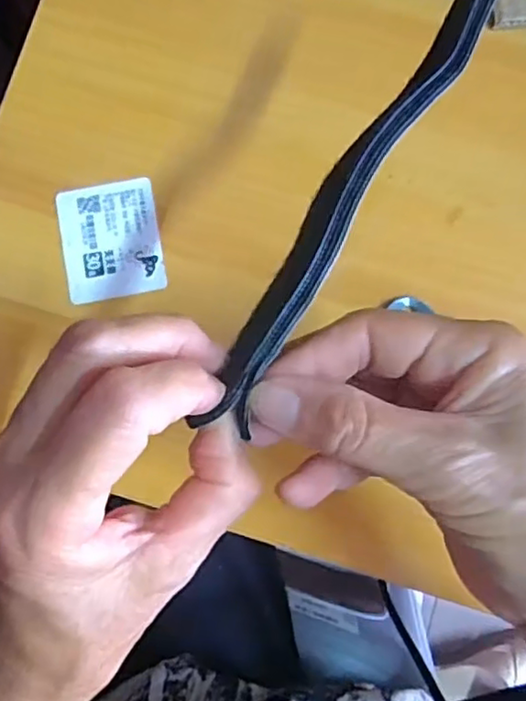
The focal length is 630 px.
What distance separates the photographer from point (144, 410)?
0.159m

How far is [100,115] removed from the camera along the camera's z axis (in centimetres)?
32.8

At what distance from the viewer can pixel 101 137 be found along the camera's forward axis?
329 mm

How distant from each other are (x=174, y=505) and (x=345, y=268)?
0.551 feet

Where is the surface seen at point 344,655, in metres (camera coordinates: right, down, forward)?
(0.063, 0.238, 0.505)

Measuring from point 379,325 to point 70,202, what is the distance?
0.656 ft

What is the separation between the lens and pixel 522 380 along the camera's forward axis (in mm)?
184

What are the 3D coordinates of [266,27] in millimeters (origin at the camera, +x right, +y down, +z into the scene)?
(2, -173, 332)

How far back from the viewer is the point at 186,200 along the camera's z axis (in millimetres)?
325

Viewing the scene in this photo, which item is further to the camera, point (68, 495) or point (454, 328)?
point (454, 328)

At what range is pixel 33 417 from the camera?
16.9 cm

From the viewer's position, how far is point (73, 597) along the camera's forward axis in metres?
0.173

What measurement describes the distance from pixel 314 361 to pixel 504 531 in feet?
0.234

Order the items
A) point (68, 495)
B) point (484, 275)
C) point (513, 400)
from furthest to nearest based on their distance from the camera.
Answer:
point (484, 275) > point (513, 400) > point (68, 495)

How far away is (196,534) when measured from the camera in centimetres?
18.7

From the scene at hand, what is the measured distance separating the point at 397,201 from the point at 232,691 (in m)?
0.270

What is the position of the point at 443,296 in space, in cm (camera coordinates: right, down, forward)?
(9.1, -2.7, 31.8)

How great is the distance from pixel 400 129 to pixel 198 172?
14.8 centimetres

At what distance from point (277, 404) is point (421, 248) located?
164mm

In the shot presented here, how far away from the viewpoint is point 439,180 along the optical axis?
328 mm

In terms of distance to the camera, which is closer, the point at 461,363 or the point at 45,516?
the point at 45,516

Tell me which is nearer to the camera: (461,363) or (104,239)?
(461,363)

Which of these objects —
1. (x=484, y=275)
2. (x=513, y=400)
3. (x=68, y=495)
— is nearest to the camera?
(x=68, y=495)
